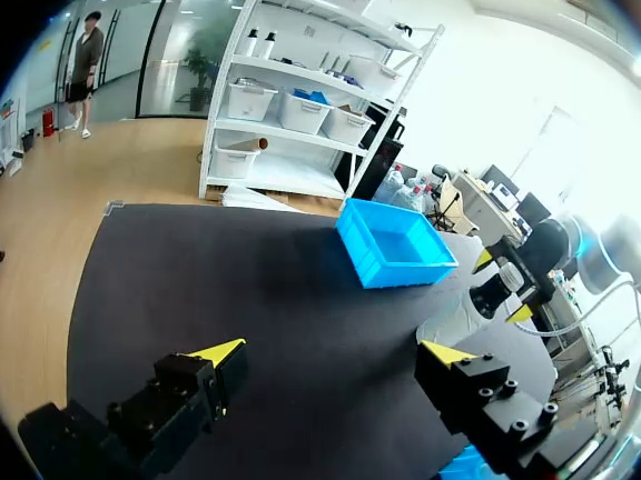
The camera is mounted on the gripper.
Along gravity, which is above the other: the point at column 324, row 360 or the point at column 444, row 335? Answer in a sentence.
The point at column 444, row 335 is higher.
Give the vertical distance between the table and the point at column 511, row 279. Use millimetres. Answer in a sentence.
Its height is 192 mm.
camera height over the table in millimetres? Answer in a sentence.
The camera is at 276 mm.
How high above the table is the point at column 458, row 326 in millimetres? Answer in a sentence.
It's 87 mm up.
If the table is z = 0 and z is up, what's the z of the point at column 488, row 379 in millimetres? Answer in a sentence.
It's 237 mm up.
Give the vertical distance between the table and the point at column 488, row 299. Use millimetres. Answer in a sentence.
It's 149 mm up.
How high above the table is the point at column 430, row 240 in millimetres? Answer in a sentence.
It's 54 mm up.
